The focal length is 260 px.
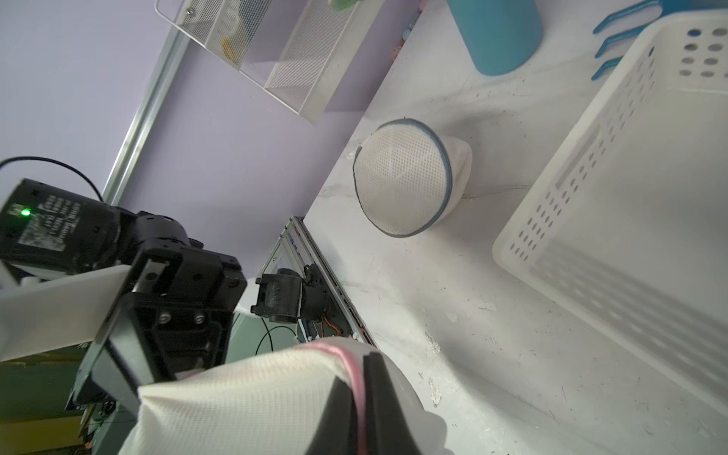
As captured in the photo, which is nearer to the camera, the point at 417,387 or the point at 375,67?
the point at 417,387

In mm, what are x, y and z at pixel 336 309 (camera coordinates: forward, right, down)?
(522, -47, 167)

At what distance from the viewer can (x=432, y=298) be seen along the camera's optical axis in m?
0.39

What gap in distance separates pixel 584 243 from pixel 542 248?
39mm

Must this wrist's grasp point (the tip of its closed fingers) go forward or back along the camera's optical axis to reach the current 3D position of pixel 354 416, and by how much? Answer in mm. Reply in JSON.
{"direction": "back", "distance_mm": 24}

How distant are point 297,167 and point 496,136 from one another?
501 millimetres

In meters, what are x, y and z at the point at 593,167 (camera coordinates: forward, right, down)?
(0.285, 0.262, -0.057)

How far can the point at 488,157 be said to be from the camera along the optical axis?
396mm

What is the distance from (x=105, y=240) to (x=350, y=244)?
40.5 centimetres

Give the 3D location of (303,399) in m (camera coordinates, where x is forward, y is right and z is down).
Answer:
(0.088, -0.019, 0.057)

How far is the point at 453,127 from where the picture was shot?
0.46m

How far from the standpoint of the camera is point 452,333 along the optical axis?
357 mm

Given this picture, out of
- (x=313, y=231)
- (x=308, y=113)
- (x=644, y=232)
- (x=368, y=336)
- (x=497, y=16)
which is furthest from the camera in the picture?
(x=313, y=231)

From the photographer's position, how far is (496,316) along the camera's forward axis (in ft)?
1.07

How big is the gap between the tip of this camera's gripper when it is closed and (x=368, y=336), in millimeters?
390

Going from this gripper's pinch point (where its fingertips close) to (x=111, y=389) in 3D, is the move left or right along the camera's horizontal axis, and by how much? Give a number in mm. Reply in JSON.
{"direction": "left", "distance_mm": 140}

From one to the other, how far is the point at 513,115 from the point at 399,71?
13.25 inches

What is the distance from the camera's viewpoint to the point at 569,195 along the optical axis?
285 millimetres

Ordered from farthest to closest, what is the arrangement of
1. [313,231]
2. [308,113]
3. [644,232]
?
1. [313,231]
2. [308,113]
3. [644,232]

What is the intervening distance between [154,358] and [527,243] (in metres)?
0.34

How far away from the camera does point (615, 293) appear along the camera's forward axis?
0.26 meters

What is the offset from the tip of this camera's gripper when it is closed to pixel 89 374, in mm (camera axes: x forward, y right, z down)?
(56, -161, 34)

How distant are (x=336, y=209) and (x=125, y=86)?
461mm

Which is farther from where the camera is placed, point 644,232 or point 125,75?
point 125,75

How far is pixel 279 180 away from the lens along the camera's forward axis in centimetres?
70.7

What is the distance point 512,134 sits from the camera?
1.247ft

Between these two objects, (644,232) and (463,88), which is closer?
(644,232)
